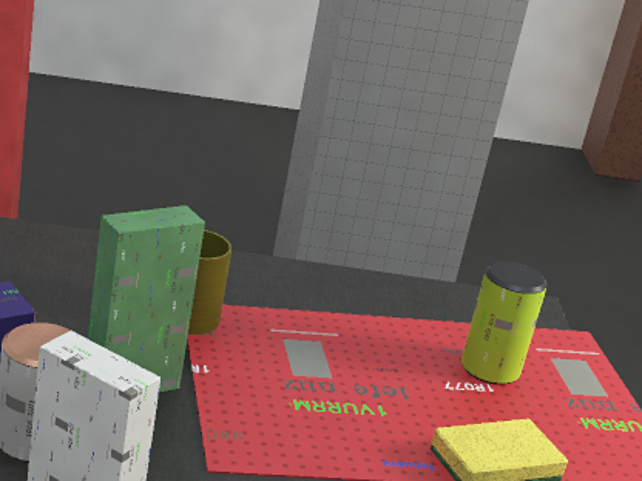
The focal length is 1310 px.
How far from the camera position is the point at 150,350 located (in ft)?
4.198

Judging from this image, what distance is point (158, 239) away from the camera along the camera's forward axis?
1.221 m

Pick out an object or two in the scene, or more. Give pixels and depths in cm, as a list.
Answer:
- can (503, 322): 140.7 cm

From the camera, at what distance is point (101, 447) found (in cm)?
104.1

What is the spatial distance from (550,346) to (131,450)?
0.658 meters

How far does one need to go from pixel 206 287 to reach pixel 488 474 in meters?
0.360

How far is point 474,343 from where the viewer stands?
4.711ft

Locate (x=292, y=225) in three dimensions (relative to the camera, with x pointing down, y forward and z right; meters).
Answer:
(-0.030, 2.749, -0.060)

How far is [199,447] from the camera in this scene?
1.242 meters

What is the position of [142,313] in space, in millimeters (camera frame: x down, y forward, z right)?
(70, 1252, -171)

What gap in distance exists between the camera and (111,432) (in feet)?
3.374

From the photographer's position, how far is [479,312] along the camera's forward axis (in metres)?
1.426

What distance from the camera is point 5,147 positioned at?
2.390m
